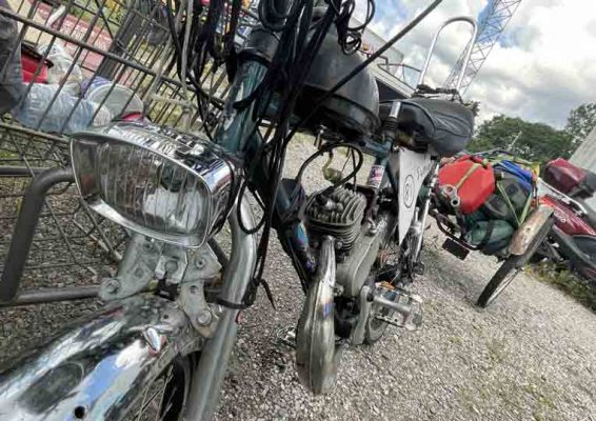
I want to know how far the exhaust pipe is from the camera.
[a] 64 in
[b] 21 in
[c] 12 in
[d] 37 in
d
